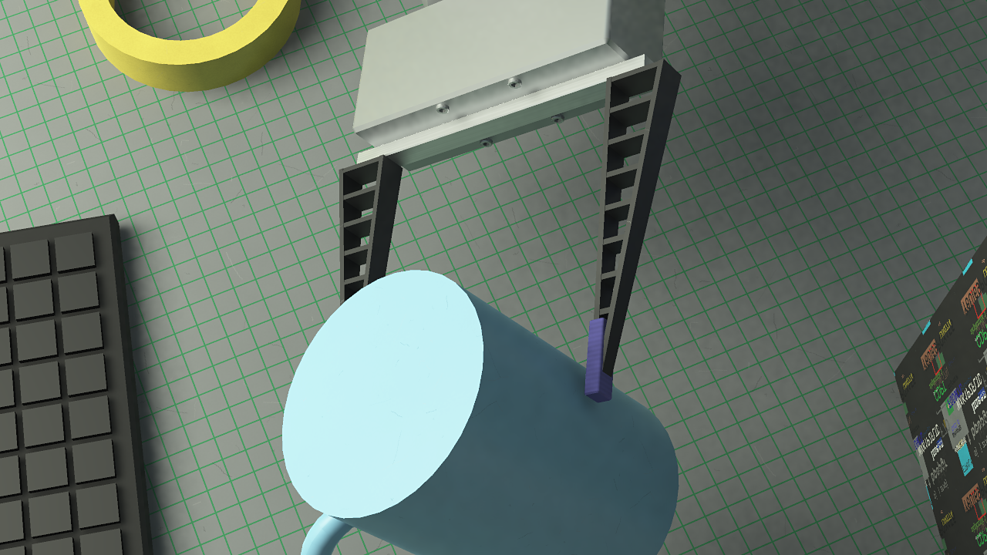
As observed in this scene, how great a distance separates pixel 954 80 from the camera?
0.731 m

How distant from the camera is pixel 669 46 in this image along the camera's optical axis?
0.738 meters

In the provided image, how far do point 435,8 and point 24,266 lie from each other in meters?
0.213

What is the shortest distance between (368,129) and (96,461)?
176 millimetres

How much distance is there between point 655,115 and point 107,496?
0.273 m

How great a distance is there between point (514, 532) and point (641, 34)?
18.8 cm

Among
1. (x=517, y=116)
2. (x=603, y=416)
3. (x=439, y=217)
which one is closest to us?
(x=603, y=416)

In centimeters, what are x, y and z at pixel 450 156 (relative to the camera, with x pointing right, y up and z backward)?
(-1.7, 4.8, -62.2)

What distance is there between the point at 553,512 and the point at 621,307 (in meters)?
0.071

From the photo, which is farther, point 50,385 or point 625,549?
point 50,385

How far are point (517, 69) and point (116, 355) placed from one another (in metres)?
0.219

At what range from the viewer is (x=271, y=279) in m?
0.690

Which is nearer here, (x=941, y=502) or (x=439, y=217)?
(x=941, y=502)

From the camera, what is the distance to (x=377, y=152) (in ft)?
2.030

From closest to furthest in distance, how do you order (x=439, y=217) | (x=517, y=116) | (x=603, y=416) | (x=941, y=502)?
(x=603, y=416)
(x=517, y=116)
(x=941, y=502)
(x=439, y=217)

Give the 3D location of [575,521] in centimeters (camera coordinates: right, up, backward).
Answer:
(2.6, -7.7, -50.0)

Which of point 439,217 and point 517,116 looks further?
point 439,217

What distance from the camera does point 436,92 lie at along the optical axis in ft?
1.936

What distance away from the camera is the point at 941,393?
2.020ft

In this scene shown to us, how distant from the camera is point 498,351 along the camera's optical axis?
47.2 cm

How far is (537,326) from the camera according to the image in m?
0.682

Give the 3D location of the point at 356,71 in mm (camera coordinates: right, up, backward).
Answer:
(-64, 96, -733)

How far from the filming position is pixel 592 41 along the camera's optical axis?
54.8cm
